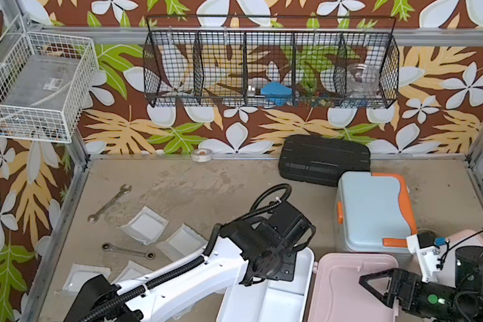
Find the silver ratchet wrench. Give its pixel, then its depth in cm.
(107, 247), 103.1 cm
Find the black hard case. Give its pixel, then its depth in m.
(323, 159), 1.121 m
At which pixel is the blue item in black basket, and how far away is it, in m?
(278, 94), 0.964 m
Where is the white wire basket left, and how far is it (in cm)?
(33, 92), 86.6 cm
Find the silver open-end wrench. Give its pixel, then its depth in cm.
(124, 188), 115.6 cm
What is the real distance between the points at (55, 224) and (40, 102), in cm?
42.0
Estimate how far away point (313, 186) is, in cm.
114.5
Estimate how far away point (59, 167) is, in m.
1.154
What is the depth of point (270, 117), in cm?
116.1
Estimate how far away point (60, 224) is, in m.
1.139
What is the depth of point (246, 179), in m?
1.185
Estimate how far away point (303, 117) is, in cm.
116.8
